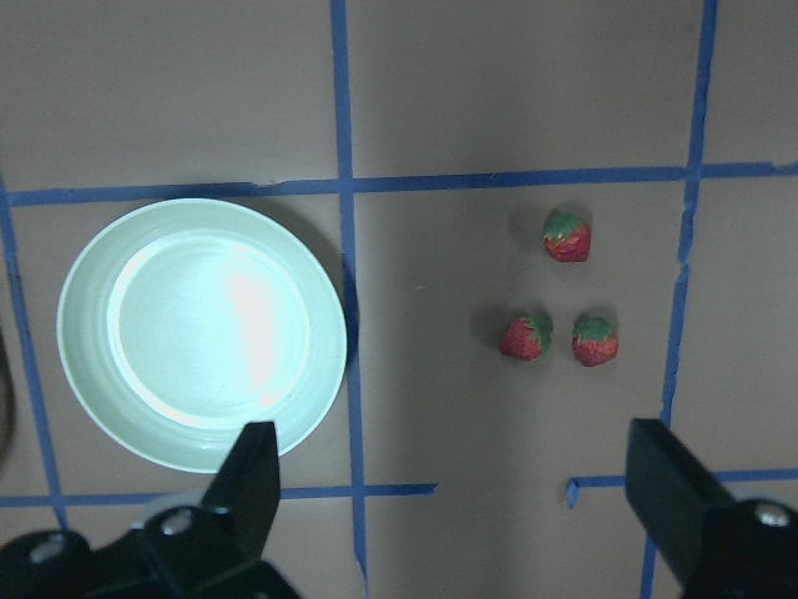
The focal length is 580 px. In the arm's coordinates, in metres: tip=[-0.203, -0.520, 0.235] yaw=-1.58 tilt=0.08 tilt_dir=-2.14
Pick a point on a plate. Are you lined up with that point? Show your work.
Plate: pixel (201, 325)
Spot straight below the gripper: (408, 262)
Offset right in the image ≈ -0.148 m
Offset up in the image ≈ -0.040 m
Image right, in the arm's axes = (cos(yaw), sin(yaw)) = (cos(-1.58), sin(-1.58)) = (-0.009, -1.000)
Image up, in the arm's axes = (-sin(yaw), cos(yaw)) = (1.000, -0.009)
Move = offset right * image right + offset up * image up = -0.148 * (-0.009, -1.000) + (-0.040) * (1.000, -0.009) = (-0.039, 0.148) m
Target = tip + move = (-0.203, -0.520) + (-0.039, 0.148) = (-0.242, -0.372) m
Distance to move = sqrt((-0.039)^2 + 0.148^2) = 0.153 m
Lined up (within 0.02 m)? 0.153 >= 0.02, so no
